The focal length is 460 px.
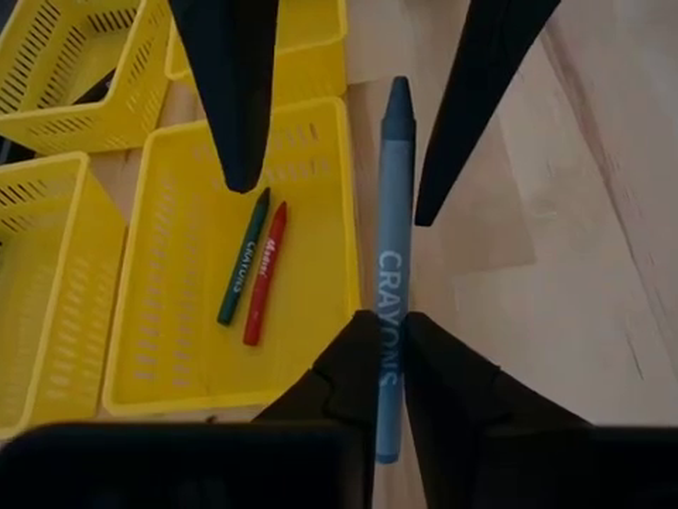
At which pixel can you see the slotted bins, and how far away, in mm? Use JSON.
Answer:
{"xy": [191, 325], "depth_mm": 255}

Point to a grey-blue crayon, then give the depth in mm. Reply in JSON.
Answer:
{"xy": [390, 255], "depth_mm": 102}

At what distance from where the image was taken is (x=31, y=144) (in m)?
0.323

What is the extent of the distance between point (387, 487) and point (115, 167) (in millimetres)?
277

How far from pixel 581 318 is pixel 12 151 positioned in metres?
0.389

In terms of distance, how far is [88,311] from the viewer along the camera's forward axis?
25.2cm

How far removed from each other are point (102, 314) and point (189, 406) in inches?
4.43

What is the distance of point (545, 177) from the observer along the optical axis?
25.7 centimetres

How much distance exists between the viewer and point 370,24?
0.340 m

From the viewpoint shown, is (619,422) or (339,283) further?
(339,283)

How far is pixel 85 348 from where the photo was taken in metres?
0.246

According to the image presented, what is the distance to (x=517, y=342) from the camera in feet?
0.733

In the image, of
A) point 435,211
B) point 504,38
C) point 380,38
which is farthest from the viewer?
point 380,38

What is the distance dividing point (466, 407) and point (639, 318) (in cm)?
20.0

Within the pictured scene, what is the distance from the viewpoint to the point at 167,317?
0.238 meters

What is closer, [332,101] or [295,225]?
[332,101]

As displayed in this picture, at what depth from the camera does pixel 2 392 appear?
10.63 inches

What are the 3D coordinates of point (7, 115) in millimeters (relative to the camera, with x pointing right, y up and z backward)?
(-207, 87, -292)

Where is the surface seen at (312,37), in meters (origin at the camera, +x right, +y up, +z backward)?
(-0.019, 0.163, -0.345)
